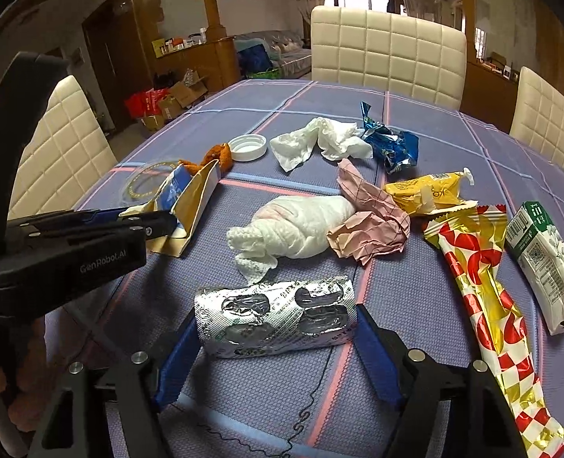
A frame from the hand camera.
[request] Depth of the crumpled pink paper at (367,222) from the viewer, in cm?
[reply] 14.0 centimeters
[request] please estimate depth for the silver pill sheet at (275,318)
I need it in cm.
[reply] 9.9 centimeters
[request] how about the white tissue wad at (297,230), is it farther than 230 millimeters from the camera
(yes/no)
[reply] no
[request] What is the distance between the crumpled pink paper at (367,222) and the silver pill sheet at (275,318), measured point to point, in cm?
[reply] 8.1 centimeters
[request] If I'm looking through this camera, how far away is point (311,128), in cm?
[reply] 21.0 centimeters
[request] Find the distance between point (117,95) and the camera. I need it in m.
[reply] 2.416 meters
